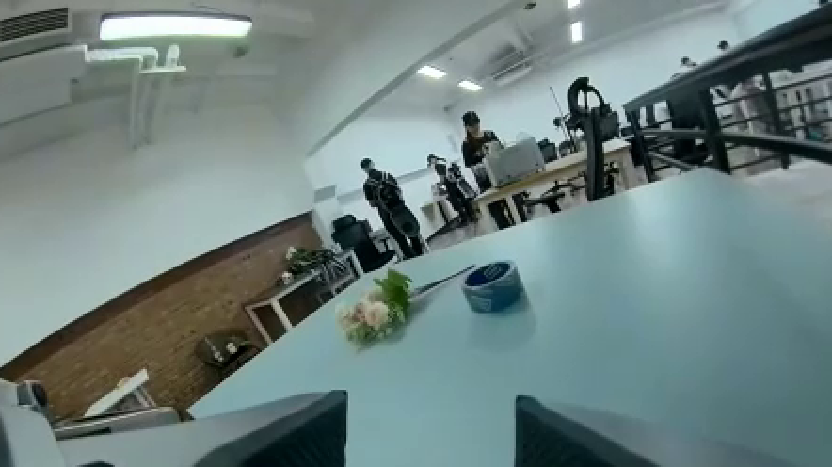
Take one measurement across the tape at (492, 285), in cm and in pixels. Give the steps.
True size ≈ 8.8 cm
Edge pixels: (466, 301), (520, 274)
Apparent size = √((520 - 466)² + (301 - 274)²) = 60 px
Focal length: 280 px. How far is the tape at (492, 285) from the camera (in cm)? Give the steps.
Distance from the camera = focal length × true size / apparent size = 280 × 8.8 / 60 = 41.1 cm
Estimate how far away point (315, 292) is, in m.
3.440
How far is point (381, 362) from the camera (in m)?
0.409
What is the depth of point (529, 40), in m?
4.854
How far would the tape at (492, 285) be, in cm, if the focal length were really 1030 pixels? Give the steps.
Distance from the camera = focal length × true size / apparent size = 1030 × 8.8 / 60 = 151.1 cm
